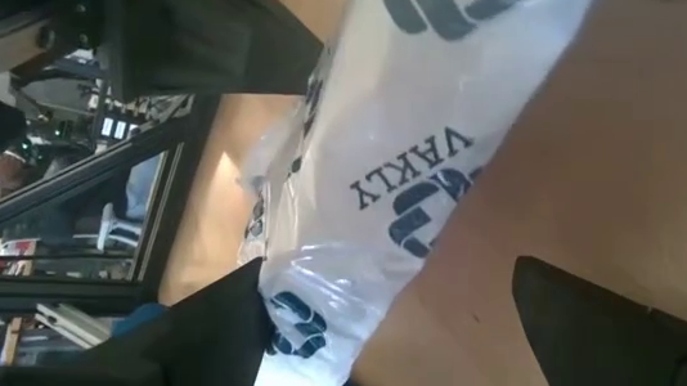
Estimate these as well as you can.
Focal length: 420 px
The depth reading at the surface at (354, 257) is 3.3 inches.
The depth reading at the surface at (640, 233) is 3.9 inches.
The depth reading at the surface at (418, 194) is 3.0 inches.
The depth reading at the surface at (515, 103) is 2.6 inches.
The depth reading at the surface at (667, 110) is 3.9 inches.
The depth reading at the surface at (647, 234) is 3.8 inches.
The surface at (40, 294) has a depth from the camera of 17.4 inches.
